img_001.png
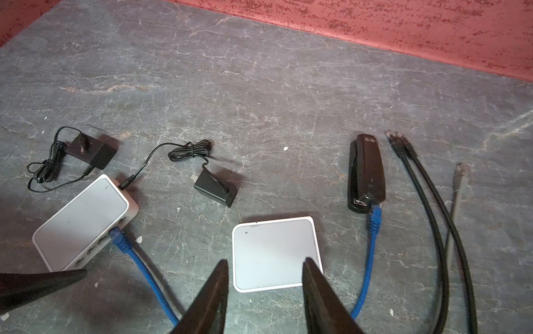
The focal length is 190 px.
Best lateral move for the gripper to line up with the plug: left.
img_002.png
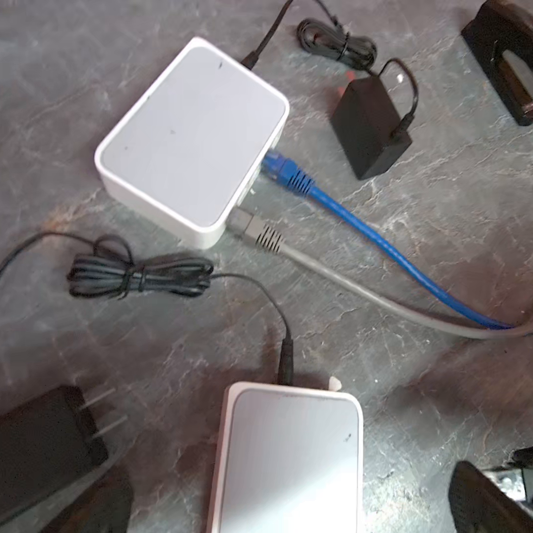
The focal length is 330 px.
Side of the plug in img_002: right.
